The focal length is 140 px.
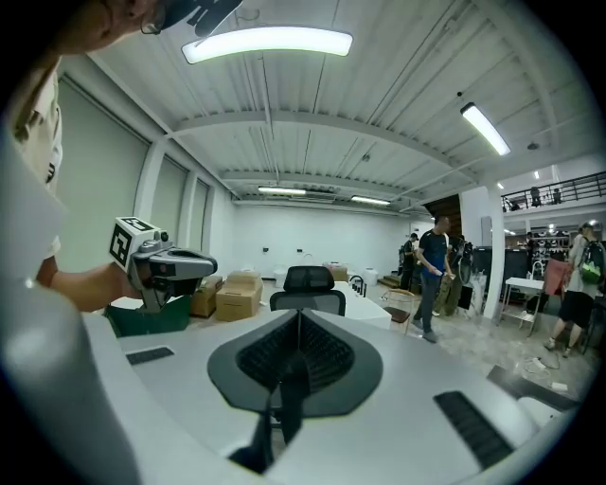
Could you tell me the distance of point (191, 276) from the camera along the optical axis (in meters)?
0.186

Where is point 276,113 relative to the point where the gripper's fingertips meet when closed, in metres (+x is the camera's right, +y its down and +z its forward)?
(-0.334, -1.653, 1.341)

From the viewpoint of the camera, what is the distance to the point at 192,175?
228.1cm

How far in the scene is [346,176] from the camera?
323.3 cm

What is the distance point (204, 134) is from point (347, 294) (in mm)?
3400

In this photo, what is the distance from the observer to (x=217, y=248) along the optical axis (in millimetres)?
3438

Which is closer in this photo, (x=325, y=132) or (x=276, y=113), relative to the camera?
(x=276, y=113)

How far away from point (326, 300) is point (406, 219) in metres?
5.910

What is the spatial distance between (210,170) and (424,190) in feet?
18.108

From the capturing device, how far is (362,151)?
2.180 meters

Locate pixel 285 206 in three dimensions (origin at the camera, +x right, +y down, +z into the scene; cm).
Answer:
(-62.0, -112.5, 472.2)

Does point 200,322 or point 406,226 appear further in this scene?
point 406,226

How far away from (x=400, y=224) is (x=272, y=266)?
16.823ft

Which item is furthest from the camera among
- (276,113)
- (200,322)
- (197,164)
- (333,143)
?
(197,164)

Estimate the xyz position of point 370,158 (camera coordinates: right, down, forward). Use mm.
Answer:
(1273, -1539, 2370)

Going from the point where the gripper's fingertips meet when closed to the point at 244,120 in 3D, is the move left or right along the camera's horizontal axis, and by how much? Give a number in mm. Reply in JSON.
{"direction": "left", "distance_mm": 728}

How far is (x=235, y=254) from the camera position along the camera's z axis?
456.4 cm

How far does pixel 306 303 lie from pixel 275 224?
3.993m

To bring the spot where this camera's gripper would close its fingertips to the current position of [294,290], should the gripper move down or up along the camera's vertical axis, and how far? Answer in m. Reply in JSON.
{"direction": "down", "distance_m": 0.299}

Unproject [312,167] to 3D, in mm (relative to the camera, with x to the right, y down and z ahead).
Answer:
(198, -1578, 2926)

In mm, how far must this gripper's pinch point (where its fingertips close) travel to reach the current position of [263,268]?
4821

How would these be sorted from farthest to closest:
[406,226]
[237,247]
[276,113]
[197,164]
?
[406,226]
[237,247]
[197,164]
[276,113]

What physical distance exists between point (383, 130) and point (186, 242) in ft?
12.301

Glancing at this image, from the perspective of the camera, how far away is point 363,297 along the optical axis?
1.855 meters

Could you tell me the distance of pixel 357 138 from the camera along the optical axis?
1.888m

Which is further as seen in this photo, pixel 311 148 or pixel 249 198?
pixel 249 198

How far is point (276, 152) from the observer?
2.377 m
